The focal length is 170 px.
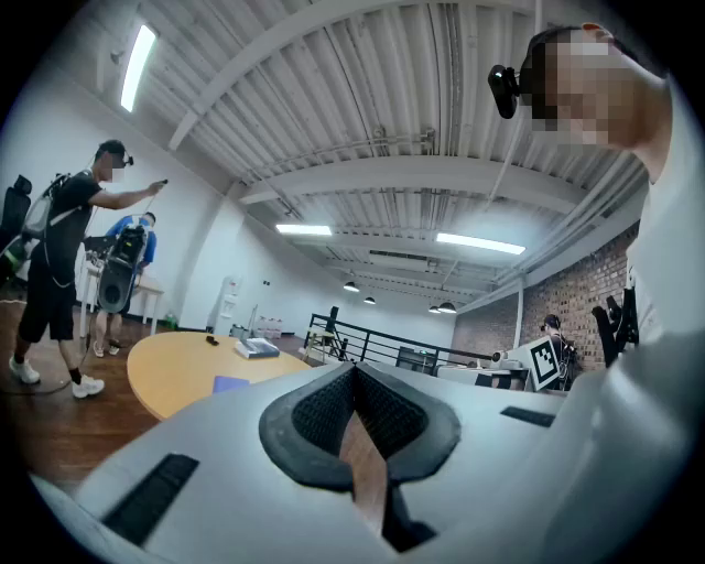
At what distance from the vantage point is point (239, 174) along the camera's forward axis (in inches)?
97.40

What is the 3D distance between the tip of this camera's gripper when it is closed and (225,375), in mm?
859

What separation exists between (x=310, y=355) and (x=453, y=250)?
3671mm

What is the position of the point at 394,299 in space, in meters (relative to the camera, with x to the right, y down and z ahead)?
(1.427, 0.629, 5.623)

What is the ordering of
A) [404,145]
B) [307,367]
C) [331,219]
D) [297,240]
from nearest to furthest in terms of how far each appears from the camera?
[307,367], [404,145], [331,219], [297,240]

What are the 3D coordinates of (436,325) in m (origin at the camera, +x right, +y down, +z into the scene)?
(2.884, 1.551, 5.316)

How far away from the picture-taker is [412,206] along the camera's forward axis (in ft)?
8.079

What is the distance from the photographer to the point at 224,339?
97.1 cm

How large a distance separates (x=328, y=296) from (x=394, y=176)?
464.2cm

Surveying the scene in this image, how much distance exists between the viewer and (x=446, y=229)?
2720mm

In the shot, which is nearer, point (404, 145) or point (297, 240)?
point (404, 145)

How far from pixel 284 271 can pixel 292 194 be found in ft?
8.795

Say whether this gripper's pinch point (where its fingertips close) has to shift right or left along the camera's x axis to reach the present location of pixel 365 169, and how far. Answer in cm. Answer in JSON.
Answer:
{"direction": "right", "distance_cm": 13.0}

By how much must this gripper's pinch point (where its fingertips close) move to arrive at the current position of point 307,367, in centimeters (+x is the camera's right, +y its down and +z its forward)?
(-32.5, 54.8, 94.6)

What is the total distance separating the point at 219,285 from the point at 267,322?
161.5 cm

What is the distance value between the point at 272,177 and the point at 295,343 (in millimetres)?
3963

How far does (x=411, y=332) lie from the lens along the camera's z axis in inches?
210.81

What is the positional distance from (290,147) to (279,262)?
3072 mm

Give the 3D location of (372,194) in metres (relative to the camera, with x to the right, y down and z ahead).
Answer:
(0.304, -1.367, 2.438)

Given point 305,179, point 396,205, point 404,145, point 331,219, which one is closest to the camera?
point 404,145

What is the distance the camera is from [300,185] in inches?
82.92

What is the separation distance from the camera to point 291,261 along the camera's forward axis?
15.554 ft

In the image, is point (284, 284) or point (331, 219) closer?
point (331, 219)

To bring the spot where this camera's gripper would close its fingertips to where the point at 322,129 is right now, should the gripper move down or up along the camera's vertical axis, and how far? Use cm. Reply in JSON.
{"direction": "up", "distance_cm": 181.3}

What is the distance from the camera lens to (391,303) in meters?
5.611

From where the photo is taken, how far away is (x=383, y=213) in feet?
9.283

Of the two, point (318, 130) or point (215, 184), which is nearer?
point (318, 130)
